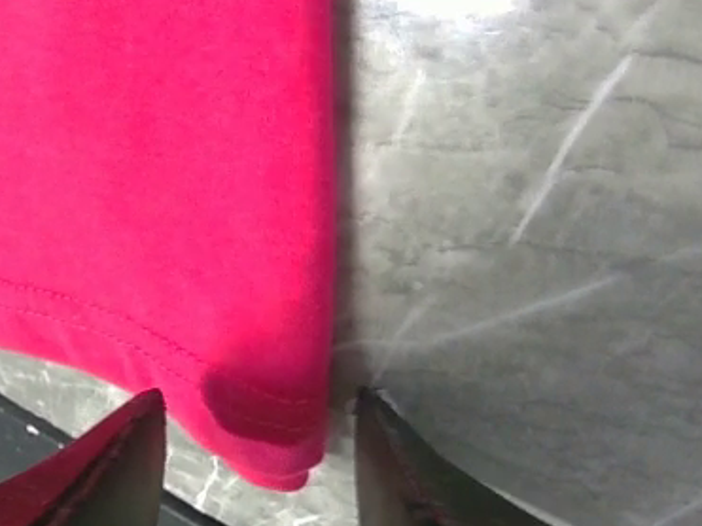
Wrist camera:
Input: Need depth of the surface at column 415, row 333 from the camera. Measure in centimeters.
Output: roughly 13.2 centimeters
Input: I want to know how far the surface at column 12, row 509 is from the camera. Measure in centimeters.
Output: roughly 8.2 centimeters
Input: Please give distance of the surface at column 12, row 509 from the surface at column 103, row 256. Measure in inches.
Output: roughly 3.2 inches
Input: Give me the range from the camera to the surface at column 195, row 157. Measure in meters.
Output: roughly 0.128 meters
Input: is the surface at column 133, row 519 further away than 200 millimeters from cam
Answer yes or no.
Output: no
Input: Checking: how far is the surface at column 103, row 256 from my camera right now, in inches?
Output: roughly 6.1 inches
